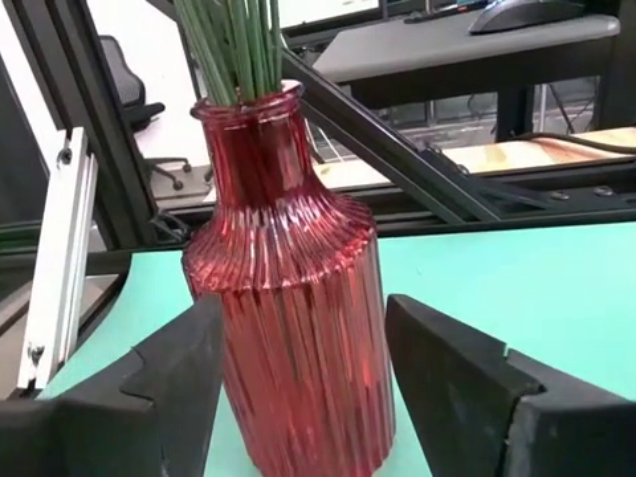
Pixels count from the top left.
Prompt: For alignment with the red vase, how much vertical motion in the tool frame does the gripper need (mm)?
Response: Up by 15 mm.

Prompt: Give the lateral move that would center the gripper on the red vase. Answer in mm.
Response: Left by 8 mm.

